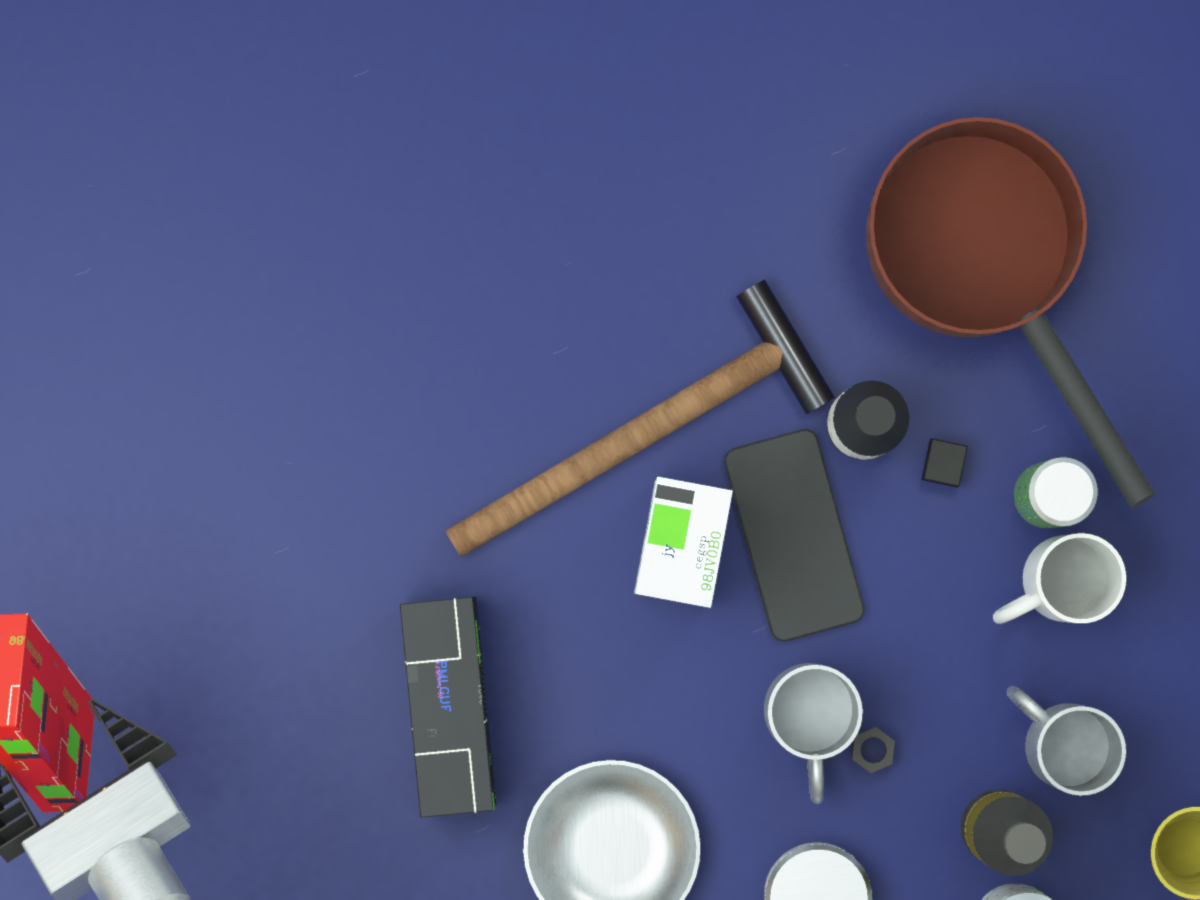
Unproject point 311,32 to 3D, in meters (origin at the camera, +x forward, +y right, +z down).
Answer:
(3.553, -0.232, -0.336)

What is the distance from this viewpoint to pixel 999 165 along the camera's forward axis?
354.6 cm

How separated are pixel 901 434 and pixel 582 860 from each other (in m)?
0.434

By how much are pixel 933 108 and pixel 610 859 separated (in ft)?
2.154

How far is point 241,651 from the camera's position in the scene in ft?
11.607

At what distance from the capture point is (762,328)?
3.523 m

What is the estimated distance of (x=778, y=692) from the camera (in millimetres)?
3533

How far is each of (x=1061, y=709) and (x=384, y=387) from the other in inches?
23.55

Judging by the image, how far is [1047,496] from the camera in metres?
3.408

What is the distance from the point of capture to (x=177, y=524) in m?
3.541

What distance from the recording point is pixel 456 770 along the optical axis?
3.438 metres

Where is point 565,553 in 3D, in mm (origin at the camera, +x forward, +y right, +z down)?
(3540, -28, 83)

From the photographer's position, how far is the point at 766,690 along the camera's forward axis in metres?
3.537

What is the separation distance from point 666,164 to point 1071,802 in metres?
0.606
